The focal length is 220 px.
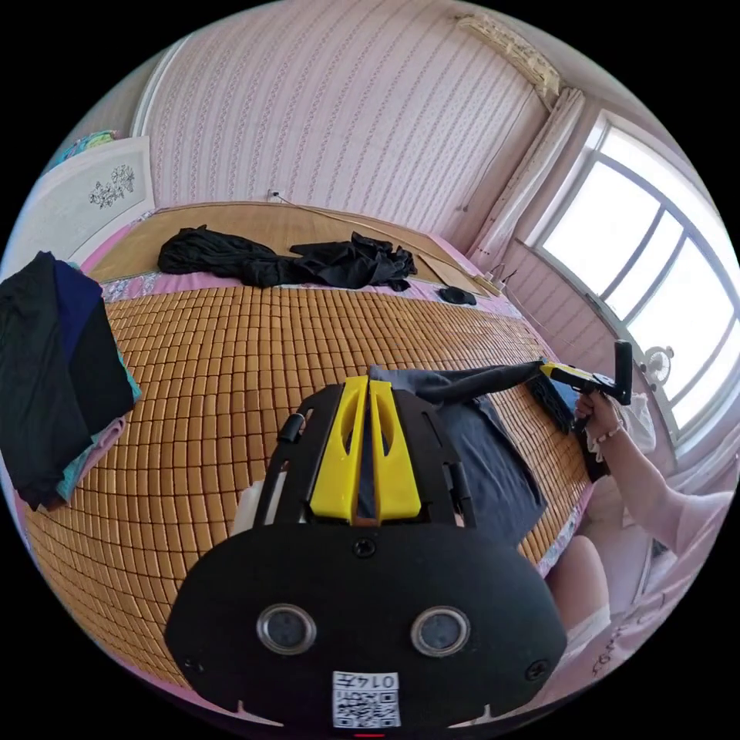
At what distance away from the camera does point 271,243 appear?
626 mm

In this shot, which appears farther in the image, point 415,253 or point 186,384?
point 415,253

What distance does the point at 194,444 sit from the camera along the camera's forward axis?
23.6 cm

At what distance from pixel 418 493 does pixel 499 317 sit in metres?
1.074

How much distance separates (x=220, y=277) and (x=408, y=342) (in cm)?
52.7

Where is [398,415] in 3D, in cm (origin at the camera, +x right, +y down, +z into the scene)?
(1.1, 1.7, 9.5)

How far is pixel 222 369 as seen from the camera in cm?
31.8

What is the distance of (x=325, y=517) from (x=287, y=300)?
1.696 ft

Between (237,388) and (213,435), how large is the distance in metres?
0.086

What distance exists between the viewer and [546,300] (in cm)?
129.9

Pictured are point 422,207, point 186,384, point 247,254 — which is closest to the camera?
point 186,384

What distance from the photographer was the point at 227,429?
26.8 centimetres

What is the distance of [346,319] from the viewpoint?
0.510 meters

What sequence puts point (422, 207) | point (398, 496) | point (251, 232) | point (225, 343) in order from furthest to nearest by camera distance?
point (422, 207) → point (251, 232) → point (225, 343) → point (398, 496)

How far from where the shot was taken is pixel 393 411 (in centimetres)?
9.7

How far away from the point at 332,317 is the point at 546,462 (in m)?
0.686

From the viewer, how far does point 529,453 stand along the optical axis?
0.451 meters

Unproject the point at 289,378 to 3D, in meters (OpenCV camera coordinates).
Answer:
(-0.146, 0.001, 0.361)

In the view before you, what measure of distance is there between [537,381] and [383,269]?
626 millimetres

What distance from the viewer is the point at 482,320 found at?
79.6 centimetres

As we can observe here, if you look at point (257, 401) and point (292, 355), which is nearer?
point (257, 401)

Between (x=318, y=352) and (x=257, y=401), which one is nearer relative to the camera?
(x=257, y=401)

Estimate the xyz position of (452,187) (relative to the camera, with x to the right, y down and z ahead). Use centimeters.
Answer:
(59.7, -143.7, 120.6)
